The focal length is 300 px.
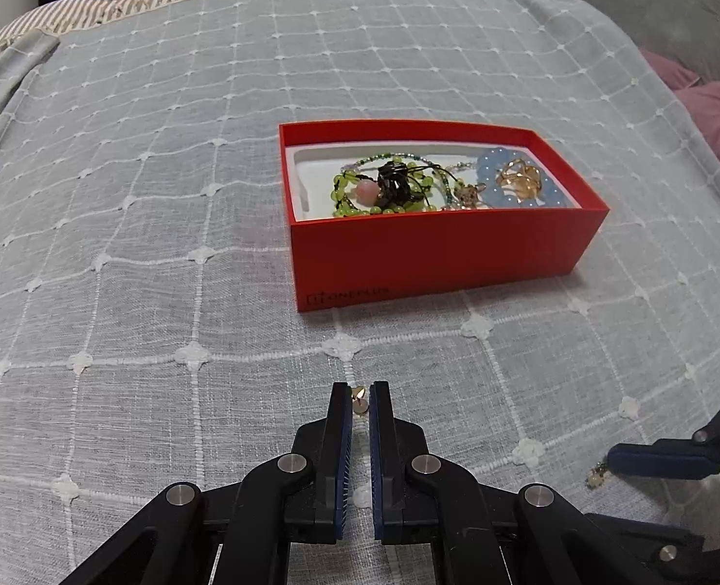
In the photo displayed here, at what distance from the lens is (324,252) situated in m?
0.148

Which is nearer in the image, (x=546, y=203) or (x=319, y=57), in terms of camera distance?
(x=546, y=203)

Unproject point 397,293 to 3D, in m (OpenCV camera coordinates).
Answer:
(0.019, 0.000, 0.182)

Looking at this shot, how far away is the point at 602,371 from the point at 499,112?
344 millimetres

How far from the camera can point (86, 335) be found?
157mm

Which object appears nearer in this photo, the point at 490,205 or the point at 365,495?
the point at 365,495

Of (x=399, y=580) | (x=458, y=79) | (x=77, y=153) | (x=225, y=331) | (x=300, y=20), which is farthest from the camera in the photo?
(x=300, y=20)

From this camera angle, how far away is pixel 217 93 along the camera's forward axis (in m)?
0.375

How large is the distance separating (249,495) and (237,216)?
18.9 cm

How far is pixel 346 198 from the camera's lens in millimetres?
170

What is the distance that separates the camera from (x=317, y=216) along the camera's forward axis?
0.162 metres

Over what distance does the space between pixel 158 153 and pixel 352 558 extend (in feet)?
1.108

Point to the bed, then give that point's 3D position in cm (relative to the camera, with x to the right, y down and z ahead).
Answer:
[121, 210], at (-18.4, -6.3, 22.4)

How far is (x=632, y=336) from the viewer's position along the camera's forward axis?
0.176m

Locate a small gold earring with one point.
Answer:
(359,398)

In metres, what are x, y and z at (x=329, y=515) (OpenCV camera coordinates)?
(-0.007, 0.047, 0.065)

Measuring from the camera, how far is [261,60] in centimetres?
44.4

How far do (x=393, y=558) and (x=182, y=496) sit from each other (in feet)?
0.296

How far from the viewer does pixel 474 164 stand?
0.207 meters
